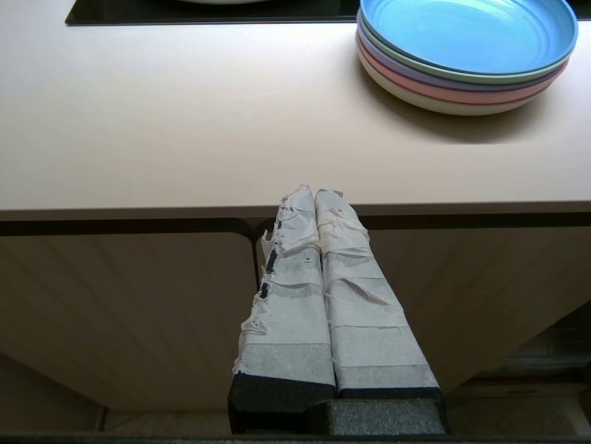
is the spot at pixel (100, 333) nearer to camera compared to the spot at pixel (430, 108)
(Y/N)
N
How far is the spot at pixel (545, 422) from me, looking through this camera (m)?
1.075
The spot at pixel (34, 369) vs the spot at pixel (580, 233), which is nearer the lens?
spot at pixel (580, 233)
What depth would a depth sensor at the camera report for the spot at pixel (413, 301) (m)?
0.482
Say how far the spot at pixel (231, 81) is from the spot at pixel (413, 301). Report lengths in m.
0.323
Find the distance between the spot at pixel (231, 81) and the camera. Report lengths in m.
0.411
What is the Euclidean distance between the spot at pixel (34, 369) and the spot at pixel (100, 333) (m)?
0.333
